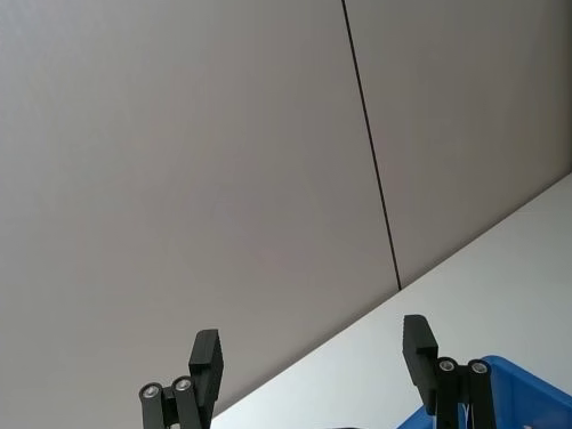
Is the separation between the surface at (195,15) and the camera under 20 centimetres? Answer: No
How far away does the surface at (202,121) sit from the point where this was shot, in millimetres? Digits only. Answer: 415
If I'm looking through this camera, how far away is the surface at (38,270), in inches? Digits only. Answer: 14.6
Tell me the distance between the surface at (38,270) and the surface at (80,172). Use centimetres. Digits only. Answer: 8.6
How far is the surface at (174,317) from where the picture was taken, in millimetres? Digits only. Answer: 445
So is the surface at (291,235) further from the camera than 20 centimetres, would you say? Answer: Yes
